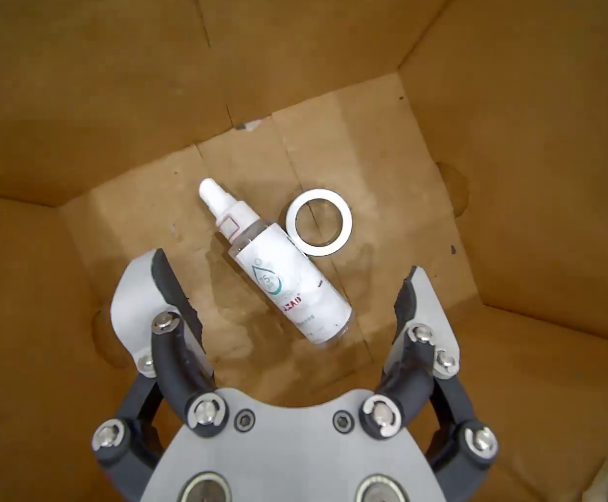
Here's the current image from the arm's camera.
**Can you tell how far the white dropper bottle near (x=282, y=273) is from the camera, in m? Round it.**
Approx. 0.15m.

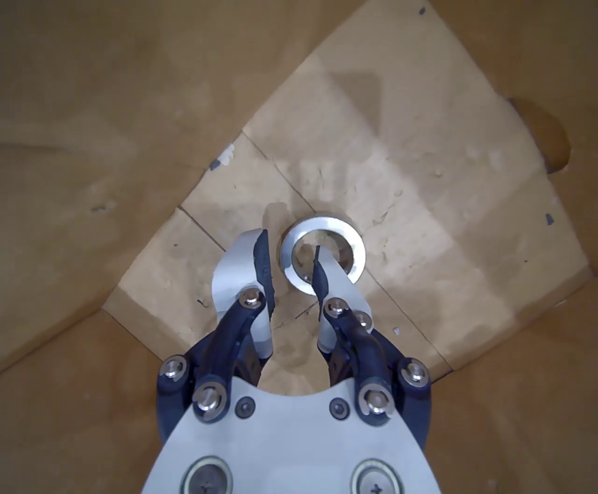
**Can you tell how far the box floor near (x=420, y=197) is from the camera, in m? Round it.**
Approx. 0.13m.

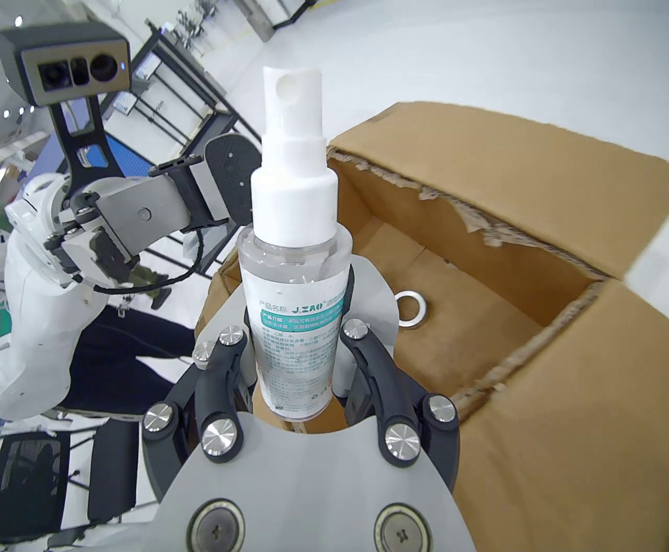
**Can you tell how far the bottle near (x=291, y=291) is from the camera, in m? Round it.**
Approx. 0.08m.

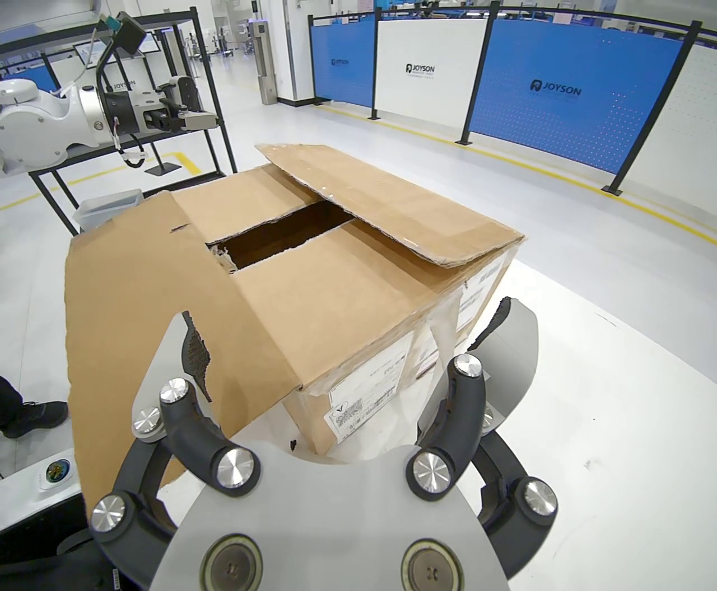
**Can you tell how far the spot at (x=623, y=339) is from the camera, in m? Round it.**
Approx. 0.34m.

